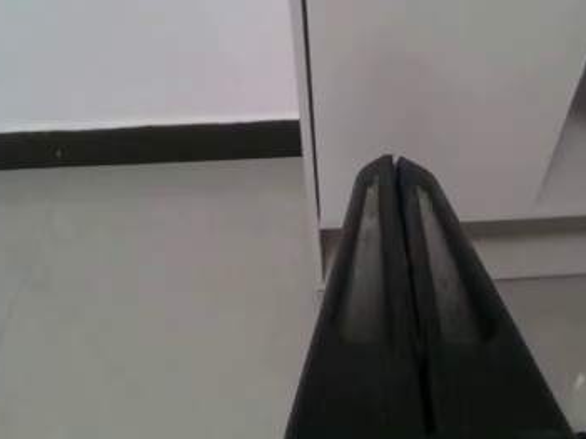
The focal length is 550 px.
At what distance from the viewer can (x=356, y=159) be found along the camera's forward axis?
492 millimetres

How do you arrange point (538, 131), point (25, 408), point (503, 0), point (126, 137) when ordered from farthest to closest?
point (126, 137), point (25, 408), point (538, 131), point (503, 0)

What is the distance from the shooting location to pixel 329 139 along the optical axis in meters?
0.474

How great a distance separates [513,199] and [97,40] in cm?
52.0

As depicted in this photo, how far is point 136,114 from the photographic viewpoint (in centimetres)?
74.4

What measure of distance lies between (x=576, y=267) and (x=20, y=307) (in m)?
0.688

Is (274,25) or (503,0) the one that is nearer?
(503,0)

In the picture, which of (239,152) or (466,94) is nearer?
(466,94)

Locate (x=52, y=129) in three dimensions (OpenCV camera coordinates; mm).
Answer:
(-325, -123, 758)

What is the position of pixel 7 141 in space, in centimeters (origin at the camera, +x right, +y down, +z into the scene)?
(-38.6, -10.8, 76.3)

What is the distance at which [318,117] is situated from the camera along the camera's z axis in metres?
0.454

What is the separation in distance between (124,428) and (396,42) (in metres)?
0.474

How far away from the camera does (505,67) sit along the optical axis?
41.7 cm

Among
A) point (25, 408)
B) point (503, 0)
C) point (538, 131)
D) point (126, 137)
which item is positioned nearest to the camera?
point (503, 0)

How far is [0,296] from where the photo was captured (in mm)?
691

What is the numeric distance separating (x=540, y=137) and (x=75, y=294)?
559 mm

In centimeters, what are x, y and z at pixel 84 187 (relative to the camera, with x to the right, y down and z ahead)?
(-28.8, -4.5, 77.5)

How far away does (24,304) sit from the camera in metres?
0.683

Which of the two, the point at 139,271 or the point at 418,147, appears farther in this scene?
the point at 139,271

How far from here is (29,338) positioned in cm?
65.8

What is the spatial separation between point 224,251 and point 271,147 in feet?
0.554

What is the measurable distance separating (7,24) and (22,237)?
267 mm

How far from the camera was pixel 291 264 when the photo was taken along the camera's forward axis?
689 millimetres
